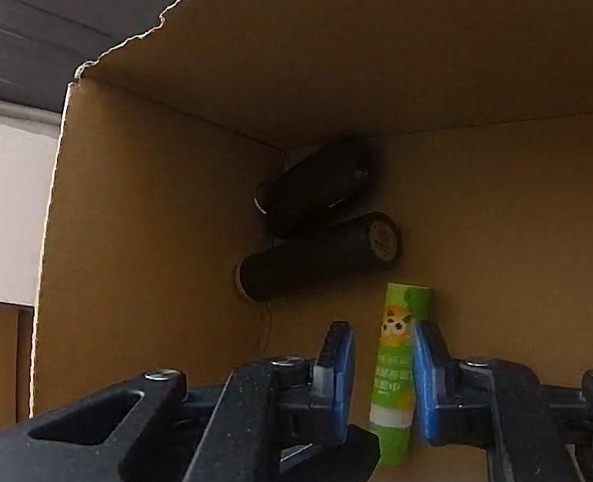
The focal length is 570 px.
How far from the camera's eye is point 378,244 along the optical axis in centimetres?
20.2

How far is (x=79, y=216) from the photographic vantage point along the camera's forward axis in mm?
200

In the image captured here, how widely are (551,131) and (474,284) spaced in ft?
0.185

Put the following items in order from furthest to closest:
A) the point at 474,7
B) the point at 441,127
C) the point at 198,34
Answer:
the point at 441,127
the point at 198,34
the point at 474,7

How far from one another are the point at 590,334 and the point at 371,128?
0.366 ft

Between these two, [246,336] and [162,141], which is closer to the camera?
[162,141]

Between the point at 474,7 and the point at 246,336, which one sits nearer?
the point at 474,7

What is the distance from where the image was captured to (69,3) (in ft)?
3.142

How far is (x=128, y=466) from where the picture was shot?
7.0 cm

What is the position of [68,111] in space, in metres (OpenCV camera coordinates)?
(-0.085, -0.046, 0.196)

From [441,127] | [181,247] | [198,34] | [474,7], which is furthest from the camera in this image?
[181,247]

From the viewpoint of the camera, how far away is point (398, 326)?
18.9 centimetres

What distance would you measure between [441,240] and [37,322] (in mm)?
147

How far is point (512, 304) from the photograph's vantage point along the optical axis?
0.566ft

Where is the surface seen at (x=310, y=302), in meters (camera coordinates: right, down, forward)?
(0.006, 0.026, 0.240)

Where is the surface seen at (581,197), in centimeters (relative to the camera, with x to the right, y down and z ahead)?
(8.6, -1.3, 15.9)

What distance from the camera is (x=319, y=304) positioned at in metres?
0.235

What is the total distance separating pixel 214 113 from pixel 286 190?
4.5cm

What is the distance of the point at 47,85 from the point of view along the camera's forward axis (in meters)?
0.954

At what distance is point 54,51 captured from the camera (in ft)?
3.129

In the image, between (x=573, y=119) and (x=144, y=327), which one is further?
(x=144, y=327)

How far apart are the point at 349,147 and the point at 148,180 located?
8.0 cm

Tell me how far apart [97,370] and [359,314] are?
0.103m
